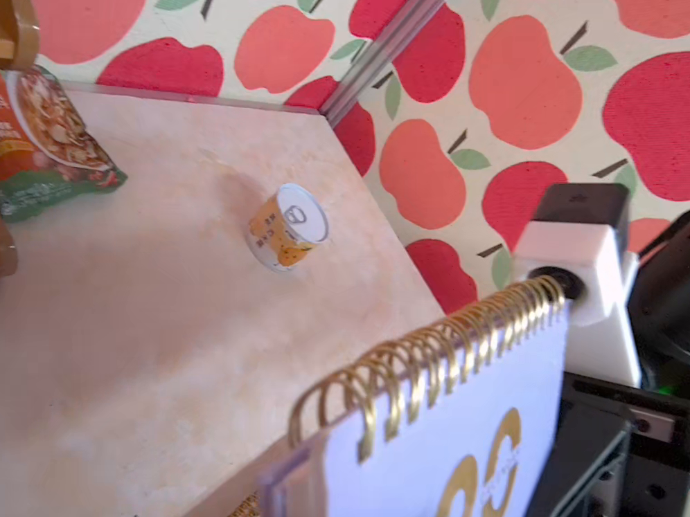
Out of the small can and the green snack packet, which is closer in? -> the green snack packet
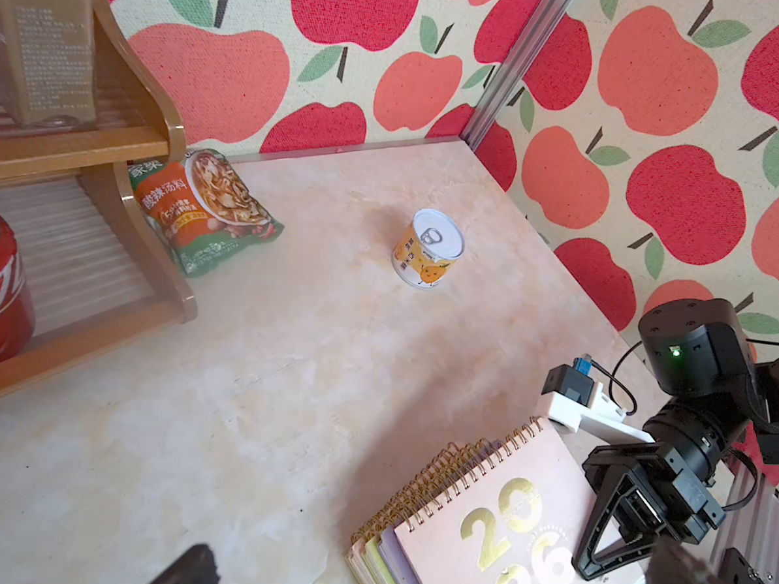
Out of the green snack packet and the jar, which is closer in? -> the jar
